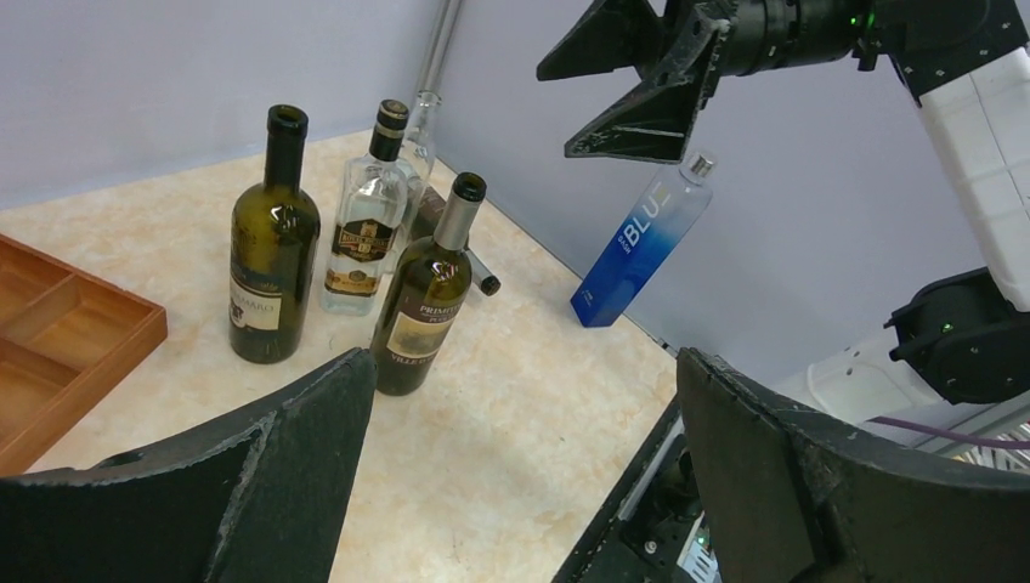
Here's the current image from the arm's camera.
If the wine bottle at [423, 298] and the blue bottle at [638, 243] were swept leftward together in the camera's view, which of the blue bottle at [638, 243] or the wine bottle at [423, 298] would be at the back, liable to be bumped from behind?
a. the wine bottle
b. the blue bottle
b
Poking the dark green bottle at [272, 249] so it drifts toward the blue bottle at [638, 243]: right or left side, as the camera sees it?
a. left
b. right
a
